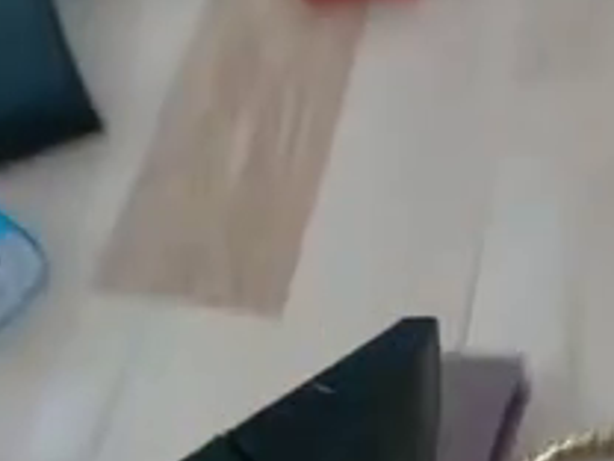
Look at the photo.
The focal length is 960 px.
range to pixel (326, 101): 0.263m.
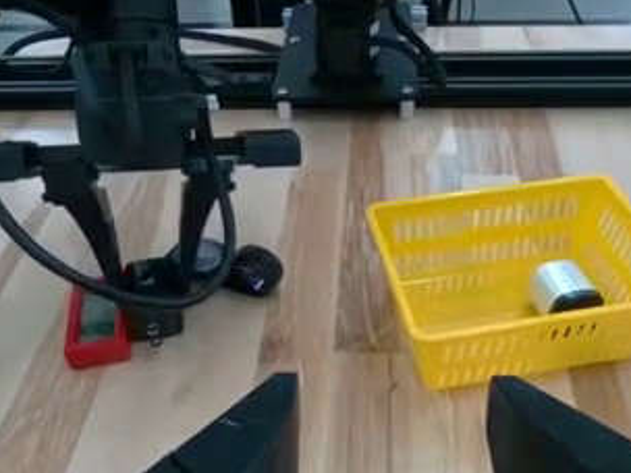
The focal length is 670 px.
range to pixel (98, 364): 0.389m.
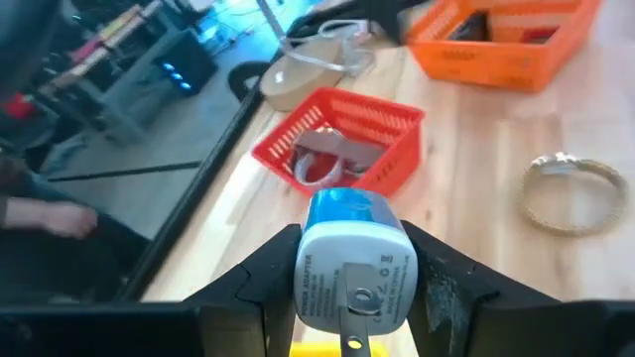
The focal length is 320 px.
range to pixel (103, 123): 3.189m.
